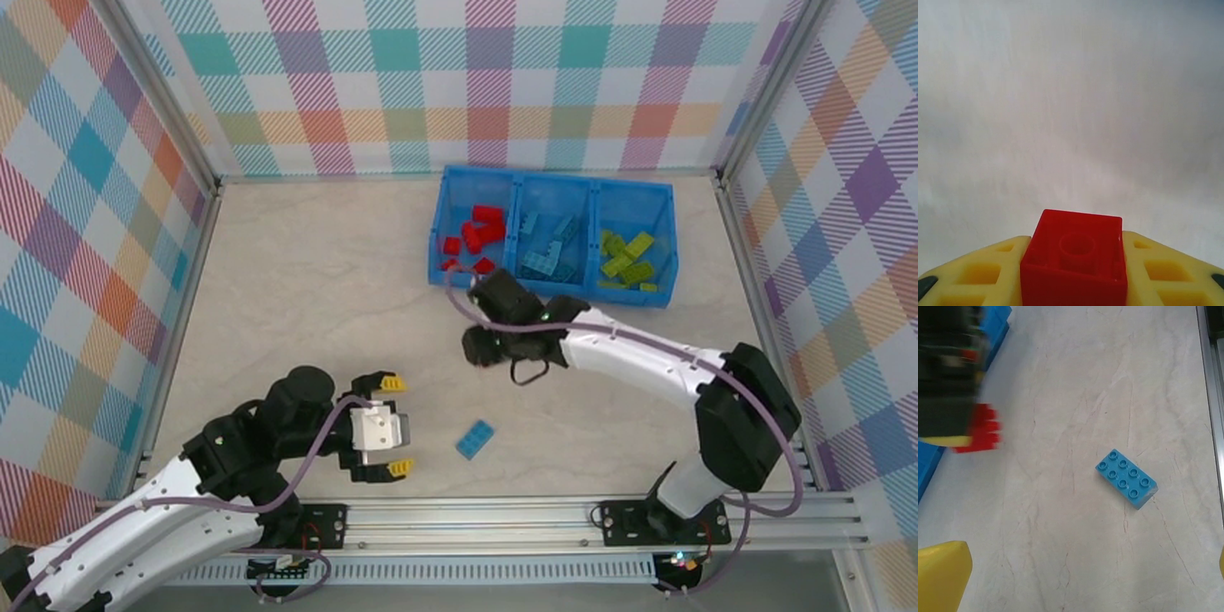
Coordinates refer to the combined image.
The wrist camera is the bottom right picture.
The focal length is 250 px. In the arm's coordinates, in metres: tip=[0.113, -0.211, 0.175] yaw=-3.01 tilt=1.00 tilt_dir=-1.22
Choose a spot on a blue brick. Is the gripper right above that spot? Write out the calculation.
Blue brick: pixel (1126, 478)
Going straight down, the gripper lands at: (1152, 579)
Error right in the image ≈ -0.014 m
Error up in the image ≈ 0.096 m
Image right, in the arm's axes = (cos(yaw), sin(yaw)) = (cos(-3.01), sin(-3.01)) = (-0.991, -0.131)
Image up, in the arm's axes = (-sin(yaw), cos(yaw)) = (0.131, -0.991)
Move = error right × image right + error up × image up = -0.014 × (-0.991, -0.131) + 0.096 × (0.131, -0.991) = (0.026, -0.093) m
Target = tip + move = (0.113, -0.211) + (0.026, -0.093) = (0.139, -0.304) m
Length of the move = √(0.026² + (-0.093)²) = 0.097 m
Lined up (within 0.02 m)? 0.097 ≥ 0.02, so no
